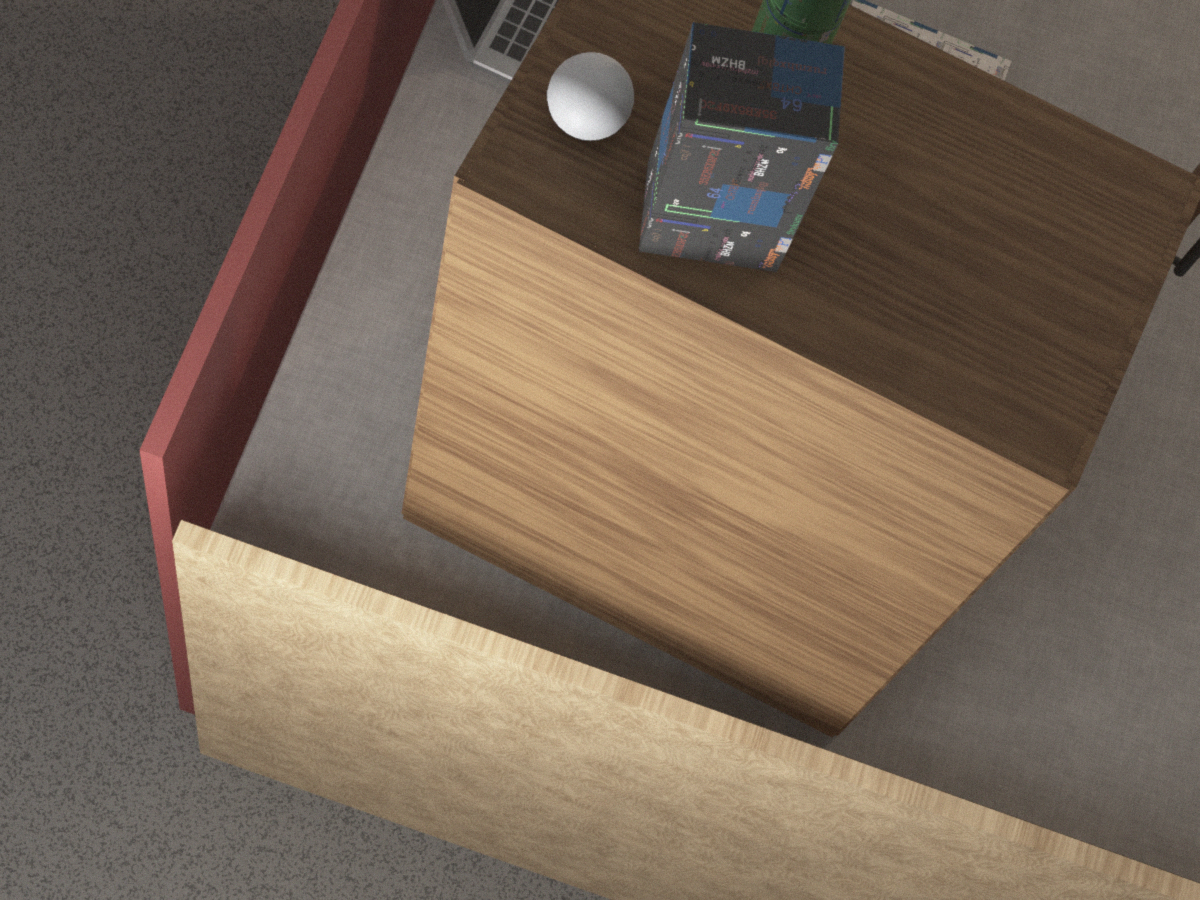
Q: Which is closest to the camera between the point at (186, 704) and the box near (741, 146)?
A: The box near (741, 146) is in front.
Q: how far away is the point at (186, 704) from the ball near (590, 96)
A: 1.38 meters or so.
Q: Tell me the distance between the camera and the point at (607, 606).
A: It's 2.01 meters away.
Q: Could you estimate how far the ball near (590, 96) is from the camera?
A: About 1.43 meters from the camera.
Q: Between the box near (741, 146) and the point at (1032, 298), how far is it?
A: Close to 0.27 meters.
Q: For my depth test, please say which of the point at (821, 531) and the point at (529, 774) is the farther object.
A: The point at (529, 774) sits farther back.
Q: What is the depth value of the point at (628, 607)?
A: I'd say 1.99 meters.
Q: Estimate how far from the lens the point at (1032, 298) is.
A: It's 1.48 meters away.
